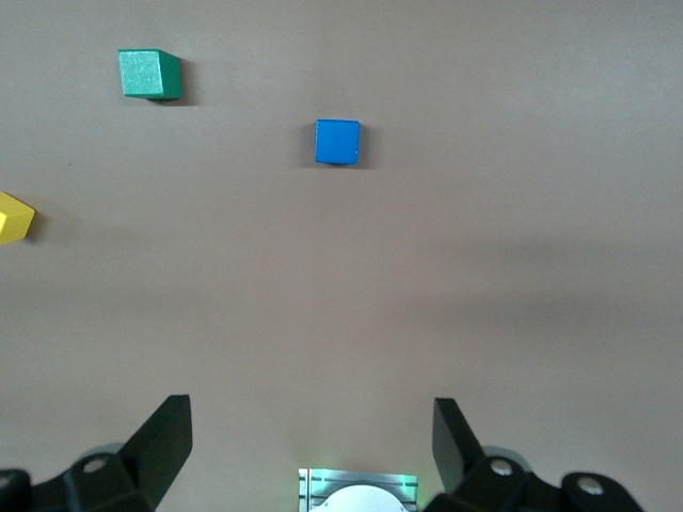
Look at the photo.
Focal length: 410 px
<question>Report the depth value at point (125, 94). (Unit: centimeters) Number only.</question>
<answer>47.9</answer>
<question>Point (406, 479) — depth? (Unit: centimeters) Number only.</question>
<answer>66.8</answer>
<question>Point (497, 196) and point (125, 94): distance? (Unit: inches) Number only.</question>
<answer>18.6</answer>
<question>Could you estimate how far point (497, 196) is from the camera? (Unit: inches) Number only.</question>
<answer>21.1</answer>
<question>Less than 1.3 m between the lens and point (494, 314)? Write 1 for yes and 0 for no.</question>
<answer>1</answer>
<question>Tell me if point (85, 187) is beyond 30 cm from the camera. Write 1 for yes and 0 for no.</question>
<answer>1</answer>
